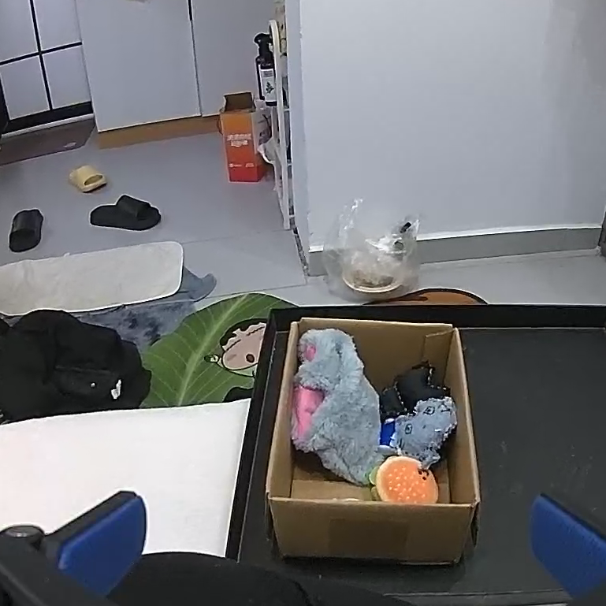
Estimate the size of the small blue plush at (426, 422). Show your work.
Real size ≈ 5.7 cm
Edges: (409, 457), (439, 398)
Size in the image = √((439 - 409)² + (457 - 398)²) = 66 px
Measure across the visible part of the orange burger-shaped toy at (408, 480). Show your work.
Real size ≈ 5.2 cm
Edges: (373, 480), (436, 480)
Size in the image = 436 - 373 = 63 px
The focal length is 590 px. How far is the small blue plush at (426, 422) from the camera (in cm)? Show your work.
Depth = focal length × real size / size in the image = 590 × 5.7 / 66 = 51.0 cm
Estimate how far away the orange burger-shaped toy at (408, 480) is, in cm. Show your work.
Depth = focal length × real size / size in the image = 590 × 5.2 / 63 = 48.7 cm
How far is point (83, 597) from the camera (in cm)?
7.3
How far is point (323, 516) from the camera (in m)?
0.411
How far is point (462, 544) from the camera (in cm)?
42.8
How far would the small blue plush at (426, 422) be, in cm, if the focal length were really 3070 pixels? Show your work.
Depth = focal length × real size / size in the image = 3070 × 5.7 / 66 = 265.1 cm
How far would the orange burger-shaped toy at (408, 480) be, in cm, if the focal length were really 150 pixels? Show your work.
Depth = focal length × real size / size in the image = 150 × 5.2 / 63 = 12.4 cm
